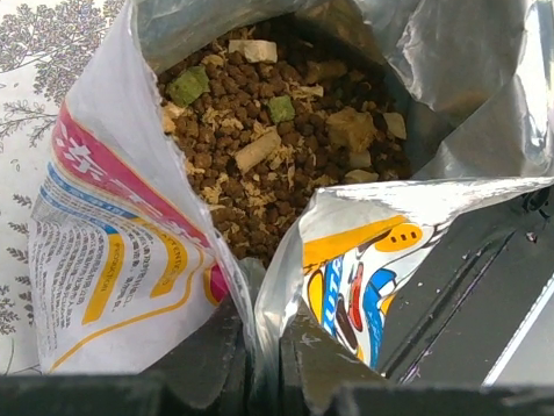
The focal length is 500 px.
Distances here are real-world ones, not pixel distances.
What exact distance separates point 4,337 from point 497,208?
1.420 feet

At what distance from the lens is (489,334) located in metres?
0.440

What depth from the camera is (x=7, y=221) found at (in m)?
0.340

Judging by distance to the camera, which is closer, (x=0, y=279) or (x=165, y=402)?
(x=165, y=402)

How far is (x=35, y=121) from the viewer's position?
36.4cm

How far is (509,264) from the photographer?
1.538 feet

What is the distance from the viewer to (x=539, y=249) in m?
0.485

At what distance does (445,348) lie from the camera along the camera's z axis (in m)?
0.421

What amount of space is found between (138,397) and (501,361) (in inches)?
18.50

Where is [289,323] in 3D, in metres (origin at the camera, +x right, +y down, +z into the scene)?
(0.003, 0.025, 0.107)

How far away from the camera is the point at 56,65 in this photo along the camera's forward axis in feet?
1.247

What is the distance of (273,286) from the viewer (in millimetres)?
112

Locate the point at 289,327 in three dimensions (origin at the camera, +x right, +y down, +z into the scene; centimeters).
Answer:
(0.3, 2.5, 10.5)

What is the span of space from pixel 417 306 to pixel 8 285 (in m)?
0.318

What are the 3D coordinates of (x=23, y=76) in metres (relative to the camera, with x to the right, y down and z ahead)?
(-0.188, -0.097, 0.370)

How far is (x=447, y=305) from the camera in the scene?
0.436 metres

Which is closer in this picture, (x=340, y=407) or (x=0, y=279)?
(x=340, y=407)

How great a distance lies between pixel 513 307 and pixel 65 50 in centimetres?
44.2

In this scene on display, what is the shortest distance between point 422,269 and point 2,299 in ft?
1.080
